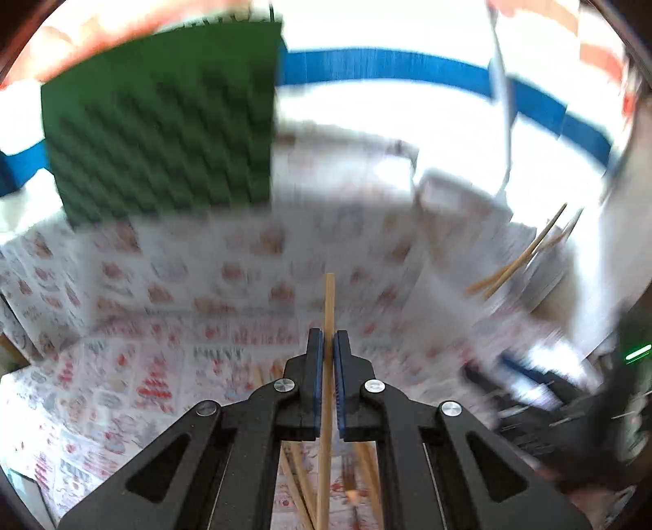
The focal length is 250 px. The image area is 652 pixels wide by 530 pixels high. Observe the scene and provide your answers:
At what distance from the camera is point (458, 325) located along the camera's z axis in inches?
9.74

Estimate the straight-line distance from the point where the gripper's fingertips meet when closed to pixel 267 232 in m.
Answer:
0.120

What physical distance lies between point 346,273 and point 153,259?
20.5 centimetres

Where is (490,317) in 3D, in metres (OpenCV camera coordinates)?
(0.277, 0.076, 0.348)

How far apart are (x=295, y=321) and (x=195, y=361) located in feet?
0.421

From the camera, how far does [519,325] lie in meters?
0.328

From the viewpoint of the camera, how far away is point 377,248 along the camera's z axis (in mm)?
260

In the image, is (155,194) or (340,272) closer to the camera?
(155,194)

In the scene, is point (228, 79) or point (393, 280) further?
point (393, 280)

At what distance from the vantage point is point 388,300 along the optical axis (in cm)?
33.6

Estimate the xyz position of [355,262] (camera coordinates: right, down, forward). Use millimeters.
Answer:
(33, -10, 267)

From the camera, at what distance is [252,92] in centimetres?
11.1

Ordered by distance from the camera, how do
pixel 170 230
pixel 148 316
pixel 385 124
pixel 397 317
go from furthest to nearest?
pixel 397 317, pixel 385 124, pixel 148 316, pixel 170 230

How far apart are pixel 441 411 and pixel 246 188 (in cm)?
16.4

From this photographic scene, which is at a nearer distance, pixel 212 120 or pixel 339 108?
pixel 212 120

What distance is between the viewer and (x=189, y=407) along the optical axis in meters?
0.197

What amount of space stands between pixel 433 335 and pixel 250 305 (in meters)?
0.221

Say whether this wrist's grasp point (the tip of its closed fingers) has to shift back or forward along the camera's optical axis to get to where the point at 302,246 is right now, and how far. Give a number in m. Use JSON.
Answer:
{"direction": "forward", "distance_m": 0.104}

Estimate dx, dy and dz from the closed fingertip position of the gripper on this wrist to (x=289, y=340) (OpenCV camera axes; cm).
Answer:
(-4.0, 4.3, 14.7)

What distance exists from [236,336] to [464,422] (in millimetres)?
258

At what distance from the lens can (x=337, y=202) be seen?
0.225m

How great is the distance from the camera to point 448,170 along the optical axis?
0.299m

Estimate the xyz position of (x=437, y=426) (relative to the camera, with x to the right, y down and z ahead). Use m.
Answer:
(0.035, 0.047, 0.060)

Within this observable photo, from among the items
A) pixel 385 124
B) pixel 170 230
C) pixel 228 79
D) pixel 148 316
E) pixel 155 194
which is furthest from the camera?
pixel 385 124

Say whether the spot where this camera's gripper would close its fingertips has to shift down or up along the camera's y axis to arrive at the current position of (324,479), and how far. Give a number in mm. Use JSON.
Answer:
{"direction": "down", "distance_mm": 77}

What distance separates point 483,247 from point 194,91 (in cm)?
36.2

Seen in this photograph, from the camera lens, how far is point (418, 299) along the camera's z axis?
0.926 ft
